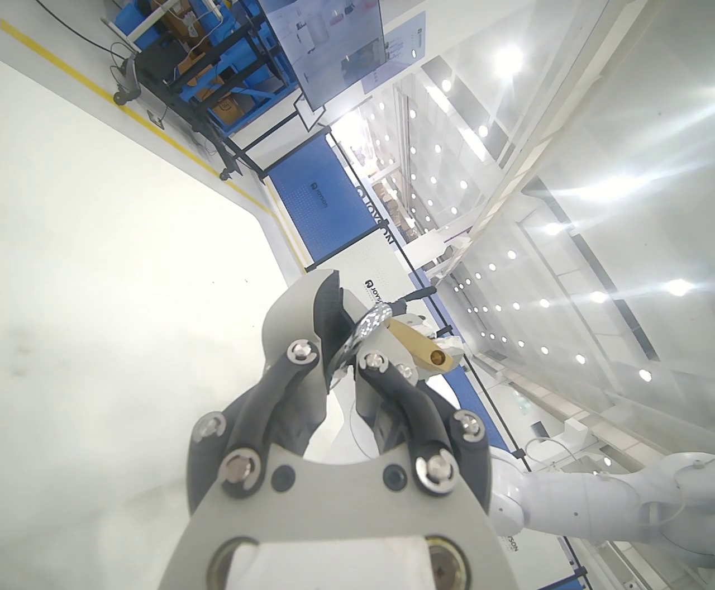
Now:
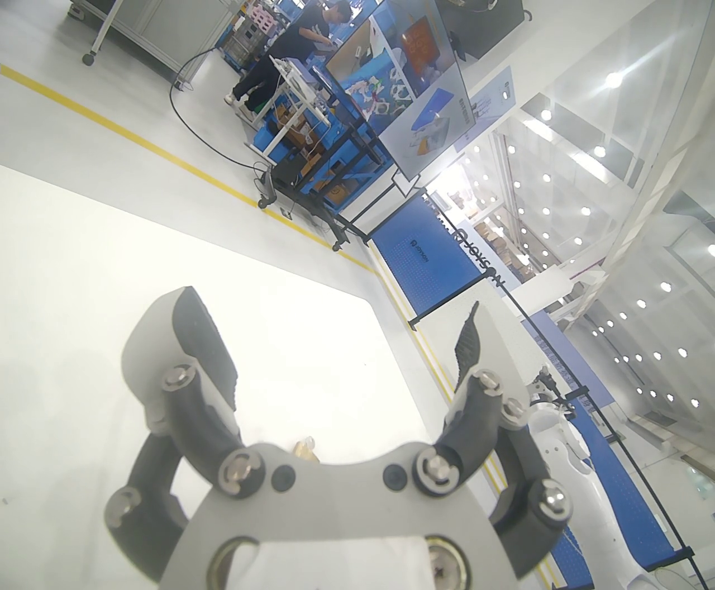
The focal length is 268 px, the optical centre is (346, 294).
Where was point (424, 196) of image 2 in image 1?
[328, 138]
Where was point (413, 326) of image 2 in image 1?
[309, 272]
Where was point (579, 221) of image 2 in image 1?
[457, 193]
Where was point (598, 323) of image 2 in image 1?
[459, 281]
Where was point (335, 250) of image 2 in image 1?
[223, 178]
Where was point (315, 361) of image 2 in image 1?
[160, 257]
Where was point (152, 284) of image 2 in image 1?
out of view
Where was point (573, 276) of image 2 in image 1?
[447, 240]
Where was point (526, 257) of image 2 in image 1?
[412, 220]
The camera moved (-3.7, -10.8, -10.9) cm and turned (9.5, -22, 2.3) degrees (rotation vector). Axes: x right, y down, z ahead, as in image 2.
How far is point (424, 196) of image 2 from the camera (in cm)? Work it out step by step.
Same point in image 1: (328, 138)
Lens distortion: small
With the camera's turn undone = (328, 138) rotated by (-9.5, 22, -2.3) degrees = (426, 187)
Shift in y = 187 - 196 = -9 px, too small to triangulate
Depth by eye ≈ 378.8 cm
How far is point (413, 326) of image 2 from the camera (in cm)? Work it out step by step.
Same point in image 1: (309, 272)
Lens distortion: small
With the camera's turn undone = (309, 272) rotated by (-9.5, 22, -2.3) degrees = (414, 317)
Shift in y = 317 - 326 = -9 px, too small to triangulate
Depth by eye ≈ 348.4 cm
